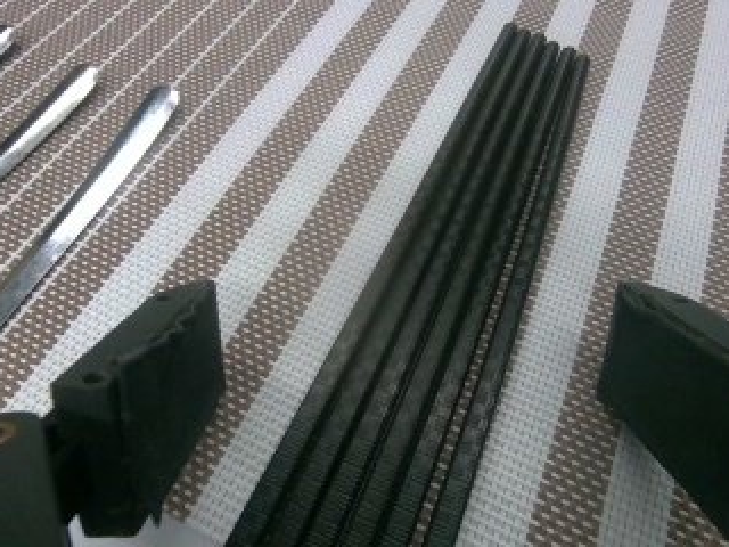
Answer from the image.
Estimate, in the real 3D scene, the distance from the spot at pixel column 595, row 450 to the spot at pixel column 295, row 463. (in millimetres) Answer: As the crow flies, the spot at pixel column 595, row 450 to the spot at pixel column 295, row 463 is 58 mm.
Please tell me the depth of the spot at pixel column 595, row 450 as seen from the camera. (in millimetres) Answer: The z-distance from the camera to the spot at pixel column 595, row 450 is 95 mm.
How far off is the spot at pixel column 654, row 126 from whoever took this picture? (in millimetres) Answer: The camera sees the spot at pixel column 654, row 126 at a depth of 137 mm.
